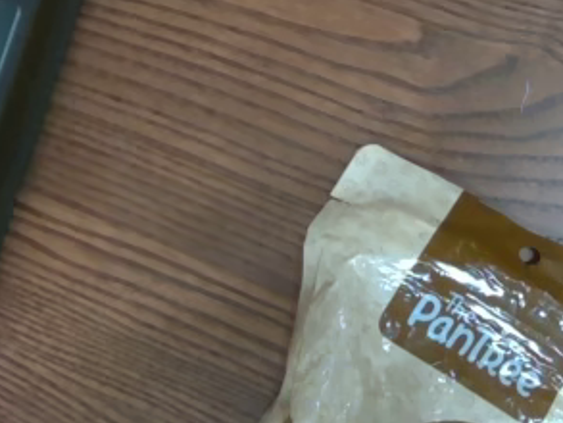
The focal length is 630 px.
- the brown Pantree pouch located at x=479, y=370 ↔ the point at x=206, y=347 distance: 4.4 inches
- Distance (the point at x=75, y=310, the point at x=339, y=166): 5.1 inches
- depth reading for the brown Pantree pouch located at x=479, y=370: 8.4 inches
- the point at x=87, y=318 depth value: 11.1 inches
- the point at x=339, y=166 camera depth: 10.0 inches
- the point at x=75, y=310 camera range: 11.1 inches
